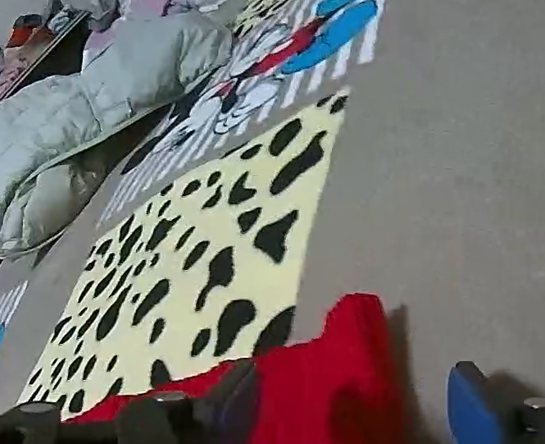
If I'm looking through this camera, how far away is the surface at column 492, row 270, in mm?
The camera is separated from the surface at column 492, row 270 by 185 mm.
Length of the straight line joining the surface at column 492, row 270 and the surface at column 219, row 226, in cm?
The estimated distance from the surface at column 219, row 226 to the surface at column 492, row 270 is 20.1 cm.
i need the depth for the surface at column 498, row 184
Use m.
The estimated depth of the surface at column 498, row 184 from the camera is 0.210 m.
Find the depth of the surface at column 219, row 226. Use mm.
Along the camera's viewing axis, the surface at column 219, row 226 is 358 mm out.
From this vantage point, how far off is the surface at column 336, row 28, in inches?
In this image, the depth of the surface at column 336, row 28 is roughly 18.8 in.
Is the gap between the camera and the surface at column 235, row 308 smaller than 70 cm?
Yes.
